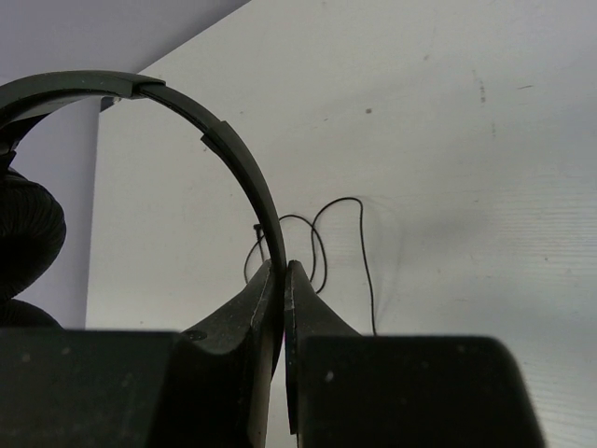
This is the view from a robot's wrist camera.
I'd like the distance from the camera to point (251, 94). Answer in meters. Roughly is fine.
0.51 meters, roughly.
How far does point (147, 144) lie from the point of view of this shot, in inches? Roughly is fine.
27 inches or so.
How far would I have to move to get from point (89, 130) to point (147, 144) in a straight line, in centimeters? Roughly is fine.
It's about 28 centimeters.
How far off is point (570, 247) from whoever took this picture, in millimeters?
Roughly 268 millimeters from the viewpoint.
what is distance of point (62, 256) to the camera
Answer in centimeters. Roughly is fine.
I'd say 81 centimeters.
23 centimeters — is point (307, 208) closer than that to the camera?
no
